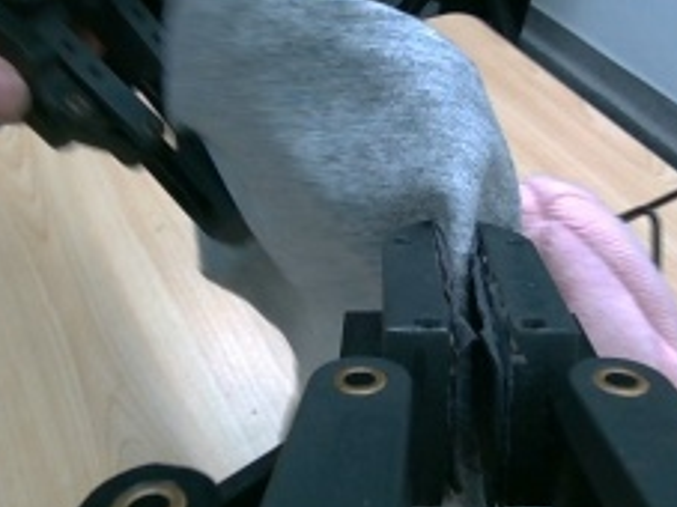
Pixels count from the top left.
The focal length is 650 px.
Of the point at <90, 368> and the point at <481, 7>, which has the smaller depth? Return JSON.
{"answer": "point at <90, 368>"}
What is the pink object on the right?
A piece of pink fabric
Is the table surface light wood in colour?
Yes, it is.
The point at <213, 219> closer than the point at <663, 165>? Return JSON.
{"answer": true}
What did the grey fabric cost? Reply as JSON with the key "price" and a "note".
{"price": null, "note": "The photo can't show what it cost."}
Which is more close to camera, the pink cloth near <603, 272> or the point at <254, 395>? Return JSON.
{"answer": "pink cloth near <603, 272>"}
